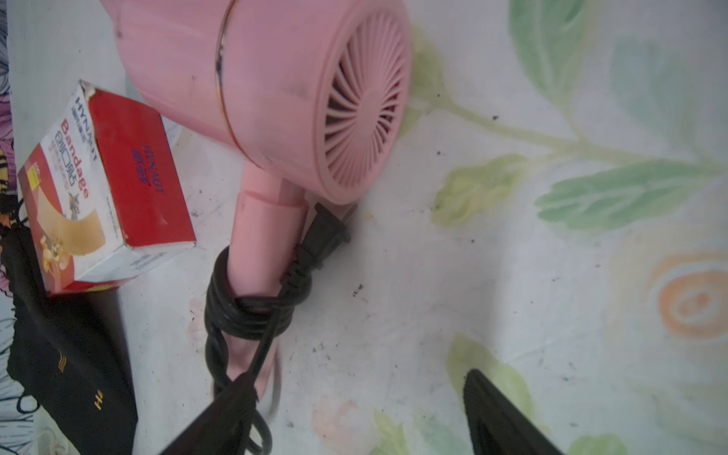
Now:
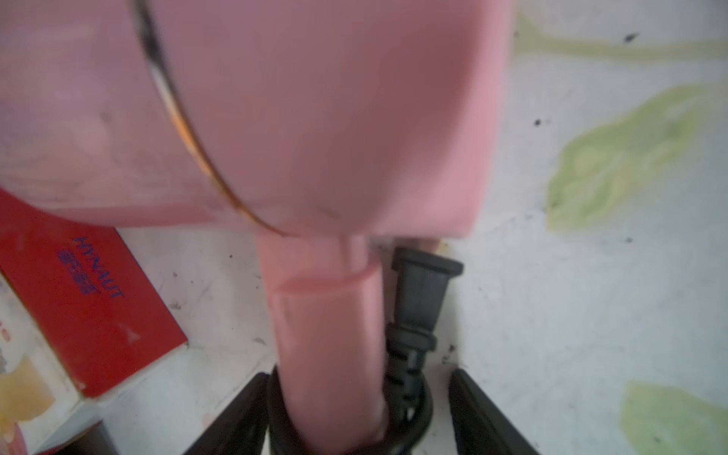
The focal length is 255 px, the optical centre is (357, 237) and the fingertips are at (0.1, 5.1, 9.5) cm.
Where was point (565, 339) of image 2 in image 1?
[426, 297]
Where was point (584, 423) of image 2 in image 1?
[426, 357]
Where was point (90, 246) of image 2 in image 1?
[151, 153]
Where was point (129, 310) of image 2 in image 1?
[164, 204]
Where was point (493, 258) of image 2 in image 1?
[397, 232]
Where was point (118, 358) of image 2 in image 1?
[150, 230]
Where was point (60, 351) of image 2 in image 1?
[119, 211]
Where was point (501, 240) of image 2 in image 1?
[404, 222]
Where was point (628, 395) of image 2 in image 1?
[454, 343]
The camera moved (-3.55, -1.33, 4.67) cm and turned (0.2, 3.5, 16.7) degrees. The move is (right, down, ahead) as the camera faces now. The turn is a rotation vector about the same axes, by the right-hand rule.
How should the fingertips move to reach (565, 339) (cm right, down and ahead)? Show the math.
Same point in image 1: (426, 297)
Lens distortion: small
Corrected for the turn = (426, 297) rotated by (-0.2, -3.5, -16.7) degrees = (424, 277)
Shift in x = 424 − 565 = -141 px
Pixels from centre = 424 − 357 = 67 px
Depth = (focal length × move right − pixels from centre × move ahead) ÷ shift = (255 × (-3.55) − 67 × 4.67) ÷ (-141) = (-905.25 − 312.89) ÷ (-141) = -1218.14 ÷ (-141) = 8.6 cm
Right of the camera ≈ 7.1 cm
Down from the camera ≈ 3.2 cm
Offset = (right, down, depth) − fingertips = (7.1, 3.2, 8.6) − (0.1, 5.1, 9.5) = (7.0, -1.9, -0.9) cm
Between the fingers? no
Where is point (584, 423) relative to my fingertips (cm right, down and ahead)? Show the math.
Same point in image 1: (426, 357)
Lens distortion: small
Corrected for the turn = (426, 357) rotated by (-0.2, -3.5, -16.7) degrees = (441, 334)
Shift in x = 441 − 584 = -143 px
Pixels from centre = 441 − 357 = 84 px
Depth = (focal length × move right − pixels from centre × move ahead) ÷ shift = (255 × (-3.55) − 84 × 4.67) ÷ (-143) = (-905.25 − 392.28) ÷ (-143) = -1297.53 ÷ (-143) = 9.1 cm
Right of the camera ≈ 8.1 cm
Down from the camera ≈ 6.2 cm
Offset = (right, down, depth) − fingertips = (8.1, 6.2, 9.1) − (0.1, 5.1, 9.5) = (8.0, 1.1, -0.4) cm
Between the fingers? no
